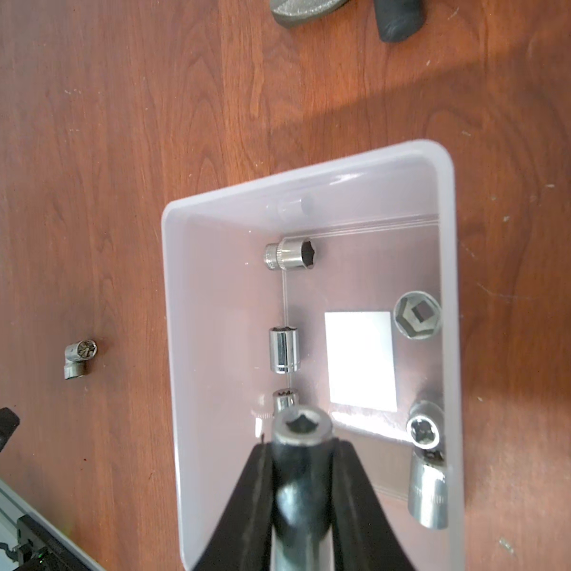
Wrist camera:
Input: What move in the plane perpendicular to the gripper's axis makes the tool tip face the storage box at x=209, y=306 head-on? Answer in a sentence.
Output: Slide 44 mm left and 13 mm up.
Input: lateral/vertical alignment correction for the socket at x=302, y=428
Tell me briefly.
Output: Roughly 1 mm left and 21 mm up.
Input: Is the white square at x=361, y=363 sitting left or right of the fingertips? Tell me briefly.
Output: Right for the white square at x=361, y=363.
